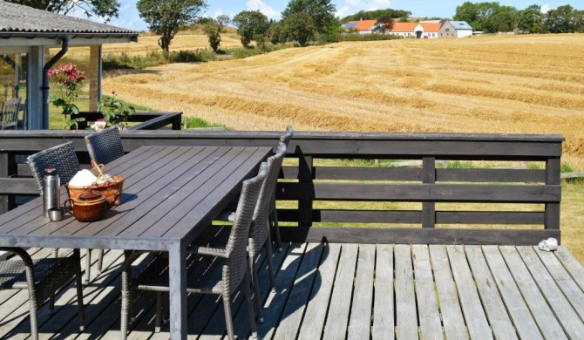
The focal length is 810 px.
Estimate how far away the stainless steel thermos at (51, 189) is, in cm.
361.7
